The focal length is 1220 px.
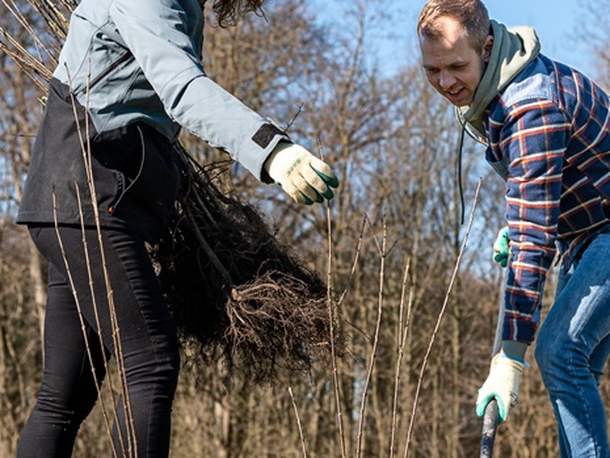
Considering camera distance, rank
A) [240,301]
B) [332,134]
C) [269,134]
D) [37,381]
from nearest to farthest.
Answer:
[269,134], [240,301], [332,134], [37,381]

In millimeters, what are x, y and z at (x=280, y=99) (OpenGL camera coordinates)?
(-326, 1715, -16219)

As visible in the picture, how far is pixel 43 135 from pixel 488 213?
42.9ft

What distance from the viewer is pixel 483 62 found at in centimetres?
368

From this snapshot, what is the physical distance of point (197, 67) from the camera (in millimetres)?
3063

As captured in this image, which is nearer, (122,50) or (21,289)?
(122,50)

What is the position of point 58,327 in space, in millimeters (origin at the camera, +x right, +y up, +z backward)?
(-665, -266, -3320)

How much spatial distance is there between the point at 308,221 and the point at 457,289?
2.17 metres

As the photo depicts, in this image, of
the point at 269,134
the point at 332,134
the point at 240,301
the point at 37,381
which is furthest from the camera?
the point at 37,381

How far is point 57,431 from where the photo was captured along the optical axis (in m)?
3.26

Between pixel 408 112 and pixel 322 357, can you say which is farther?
pixel 408 112

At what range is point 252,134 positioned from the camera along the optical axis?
2813 mm

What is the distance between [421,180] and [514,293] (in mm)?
12275

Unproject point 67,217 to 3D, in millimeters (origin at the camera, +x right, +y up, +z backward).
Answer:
(-615, 30, -3194)

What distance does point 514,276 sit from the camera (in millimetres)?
3583

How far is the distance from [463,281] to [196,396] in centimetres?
381

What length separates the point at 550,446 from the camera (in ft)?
52.4

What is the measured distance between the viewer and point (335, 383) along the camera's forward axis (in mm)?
2767

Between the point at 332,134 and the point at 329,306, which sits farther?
the point at 332,134

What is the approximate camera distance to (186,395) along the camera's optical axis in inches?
620

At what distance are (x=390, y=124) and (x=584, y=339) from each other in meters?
12.1

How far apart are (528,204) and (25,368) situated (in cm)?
1587

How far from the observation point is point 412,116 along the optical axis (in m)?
15.8
